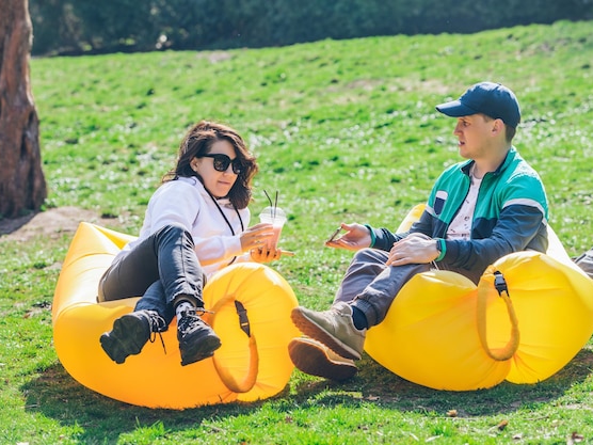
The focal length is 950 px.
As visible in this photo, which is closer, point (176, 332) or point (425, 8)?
point (176, 332)

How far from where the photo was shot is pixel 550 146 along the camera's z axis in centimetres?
1219

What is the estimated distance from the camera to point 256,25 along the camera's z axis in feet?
74.3

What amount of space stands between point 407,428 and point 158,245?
1.67 m

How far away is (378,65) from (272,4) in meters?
5.87

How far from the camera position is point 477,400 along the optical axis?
495 centimetres

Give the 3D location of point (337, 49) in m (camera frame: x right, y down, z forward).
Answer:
(0.80, -3.38, 18.49)

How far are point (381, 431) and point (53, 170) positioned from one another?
9.56 m

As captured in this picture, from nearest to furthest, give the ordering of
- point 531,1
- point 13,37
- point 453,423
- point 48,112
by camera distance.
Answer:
point 453,423
point 13,37
point 48,112
point 531,1

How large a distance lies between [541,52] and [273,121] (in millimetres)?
5168

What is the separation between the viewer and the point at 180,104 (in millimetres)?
16041

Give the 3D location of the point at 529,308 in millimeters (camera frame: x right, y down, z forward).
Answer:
(1275, 473, 5160)

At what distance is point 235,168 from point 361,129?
8.21 metres

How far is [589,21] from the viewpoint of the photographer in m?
18.4

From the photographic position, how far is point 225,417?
4.82 meters

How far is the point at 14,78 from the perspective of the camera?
10.7 m

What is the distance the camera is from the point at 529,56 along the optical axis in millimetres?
16404

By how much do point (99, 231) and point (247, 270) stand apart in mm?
2209

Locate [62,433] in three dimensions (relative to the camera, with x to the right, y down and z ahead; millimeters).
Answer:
(-1181, 1066, 4788)

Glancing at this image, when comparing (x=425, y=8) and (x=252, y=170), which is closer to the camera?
(x=252, y=170)

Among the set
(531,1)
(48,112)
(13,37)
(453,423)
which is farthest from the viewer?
(531,1)

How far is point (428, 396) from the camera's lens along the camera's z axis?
5.11 metres

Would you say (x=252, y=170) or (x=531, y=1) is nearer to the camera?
(x=252, y=170)
